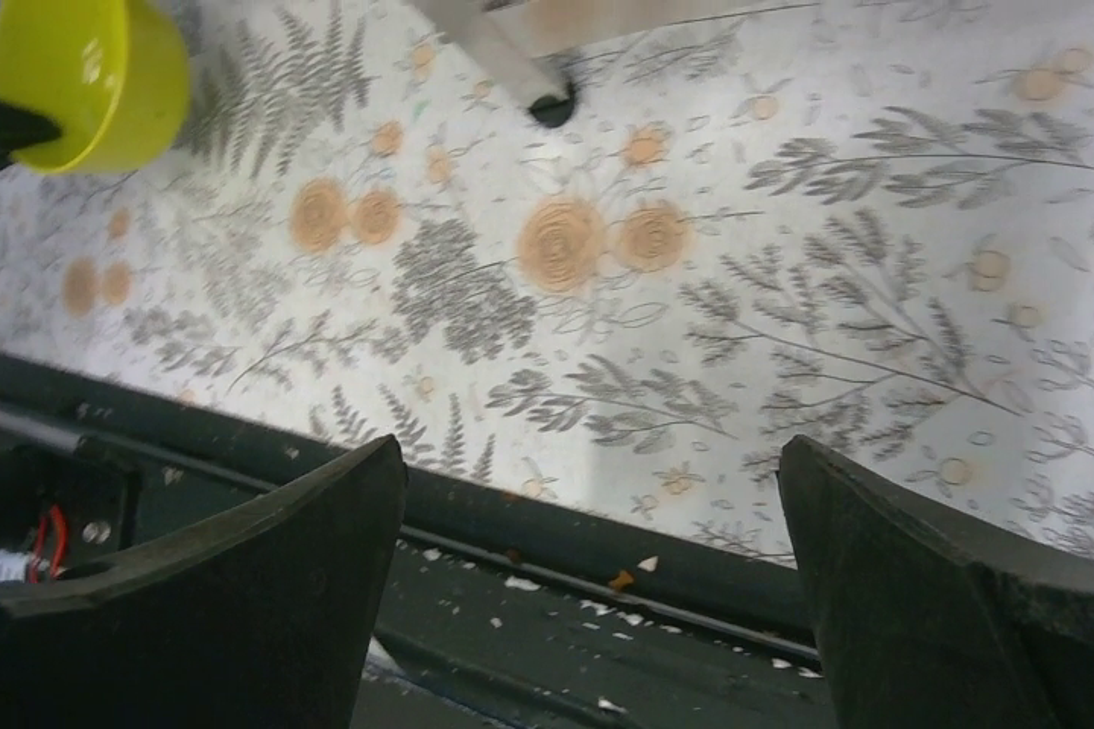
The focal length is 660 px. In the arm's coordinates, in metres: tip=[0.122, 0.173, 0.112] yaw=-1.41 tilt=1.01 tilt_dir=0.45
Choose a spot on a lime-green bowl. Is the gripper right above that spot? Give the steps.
Lime-green bowl: at (88, 64)
Where the gripper would land: (715, 438)
Error right in the picture: about -0.345 m
Error up in the picture: about 0.208 m
Picture right, in the arm's axes = (cos(yaw), sin(yaw)) = (cos(-1.41), sin(-1.41)) = (0.160, -0.987)
Picture up, in the arm's axes = (-sin(yaw), cos(yaw)) = (0.987, 0.160)
Move = error right * picture right + error up * picture up = -0.345 * (0.160, -0.987) + 0.208 * (0.987, 0.160) = (0.150, 0.374) m
New position = tip + move = (0.122, 0.173) + (0.150, 0.374) = (0.272, 0.547) m
Distance to move = sqrt(0.150^2 + 0.374^2) = 0.403 m
Lined up (within 0.02 m)? 0.403 >= 0.02, so no
